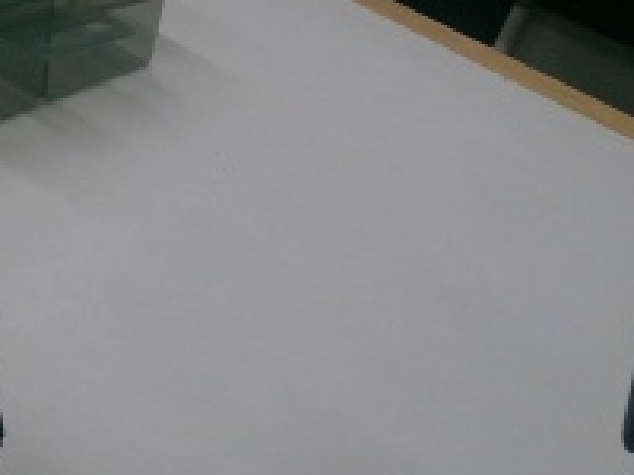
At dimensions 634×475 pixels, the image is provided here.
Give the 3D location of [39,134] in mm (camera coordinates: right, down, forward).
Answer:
(-96, -36, 232)

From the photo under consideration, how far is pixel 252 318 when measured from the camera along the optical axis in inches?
7.79

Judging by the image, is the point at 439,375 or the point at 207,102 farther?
the point at 207,102

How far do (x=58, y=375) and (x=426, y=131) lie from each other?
0.22 m

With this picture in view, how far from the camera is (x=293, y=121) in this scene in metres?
0.29

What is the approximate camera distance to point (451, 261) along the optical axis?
25.3 cm

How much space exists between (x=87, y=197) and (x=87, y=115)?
0.162ft

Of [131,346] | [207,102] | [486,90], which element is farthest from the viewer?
[486,90]

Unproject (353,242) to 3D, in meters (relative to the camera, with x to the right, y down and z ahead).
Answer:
(0.012, 0.002, 0.243)

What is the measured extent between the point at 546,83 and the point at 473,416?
1.138 feet

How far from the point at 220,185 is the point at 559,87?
0.33 metres

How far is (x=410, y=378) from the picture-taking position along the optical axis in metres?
0.20

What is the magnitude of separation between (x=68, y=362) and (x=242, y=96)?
0.541 ft

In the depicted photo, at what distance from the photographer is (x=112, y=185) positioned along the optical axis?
0.22 metres

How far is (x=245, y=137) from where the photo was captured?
274 mm

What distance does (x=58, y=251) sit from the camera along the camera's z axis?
0.633ft

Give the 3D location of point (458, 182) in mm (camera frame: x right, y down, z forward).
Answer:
(59, -23, 300)

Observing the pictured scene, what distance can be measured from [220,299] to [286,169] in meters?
0.08

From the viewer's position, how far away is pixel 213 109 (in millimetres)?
283

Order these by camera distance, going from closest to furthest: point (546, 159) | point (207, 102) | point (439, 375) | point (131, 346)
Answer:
point (131, 346), point (439, 375), point (207, 102), point (546, 159)

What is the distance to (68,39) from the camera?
9.07 inches

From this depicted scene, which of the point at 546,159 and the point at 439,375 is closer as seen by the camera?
the point at 439,375
